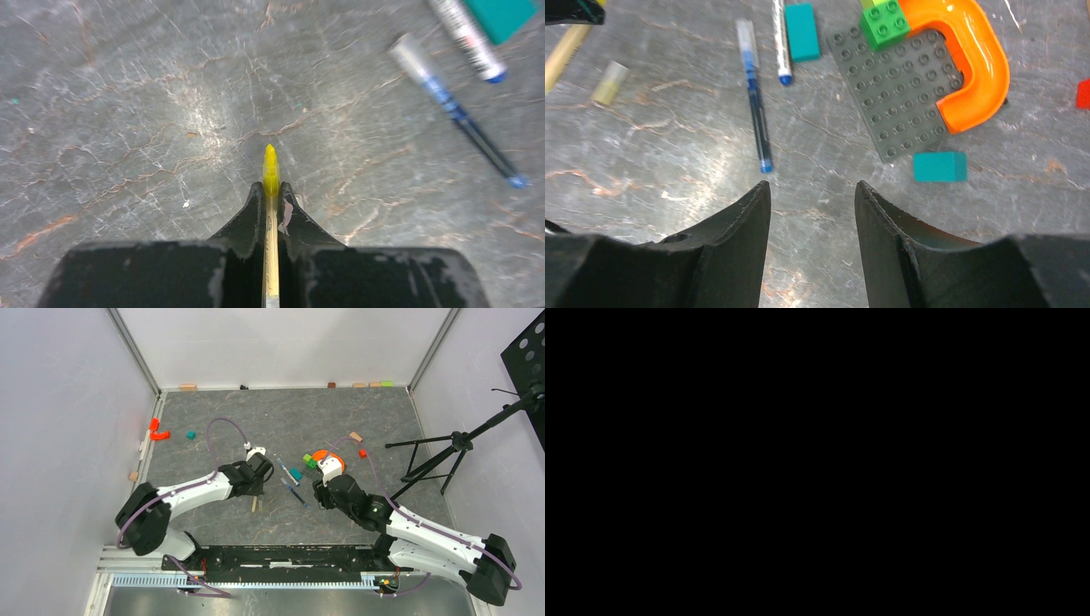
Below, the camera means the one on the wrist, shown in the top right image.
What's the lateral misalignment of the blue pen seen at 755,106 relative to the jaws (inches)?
It comes to 2.0 in left.
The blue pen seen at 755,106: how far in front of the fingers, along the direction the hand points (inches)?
4.2 in forward.
